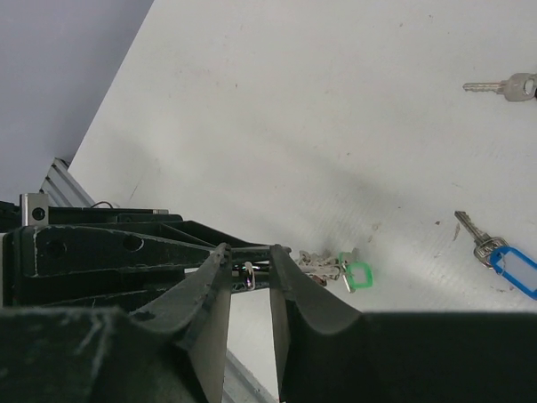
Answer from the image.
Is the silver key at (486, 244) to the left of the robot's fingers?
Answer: no
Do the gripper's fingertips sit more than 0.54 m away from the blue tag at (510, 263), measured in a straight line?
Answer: no
